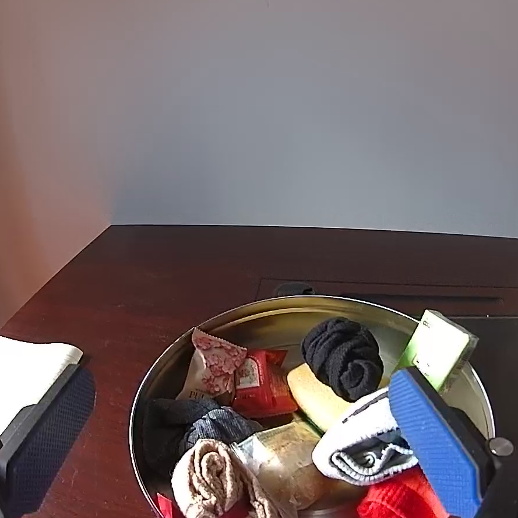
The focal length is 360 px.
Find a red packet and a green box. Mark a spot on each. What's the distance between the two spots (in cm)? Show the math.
Red packet: pixel (263, 382), depth ≈ 29.6 cm
Green box: pixel (441, 347), depth ≈ 23.7 cm
Difference across the image ≈ 13.9 cm
Depth difference = 29.6 - 23.7 = 5.9 cm
Total distance = √(difference across the image² + depth difference²) = √(13.9² + 5.9²) = 15.1 cm
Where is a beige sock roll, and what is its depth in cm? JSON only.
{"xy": [214, 480], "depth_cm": 17.2}
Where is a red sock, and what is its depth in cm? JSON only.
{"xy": [398, 507], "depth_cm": 15.4}
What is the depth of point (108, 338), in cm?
40.7
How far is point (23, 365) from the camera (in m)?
0.353
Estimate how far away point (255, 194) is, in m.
0.639
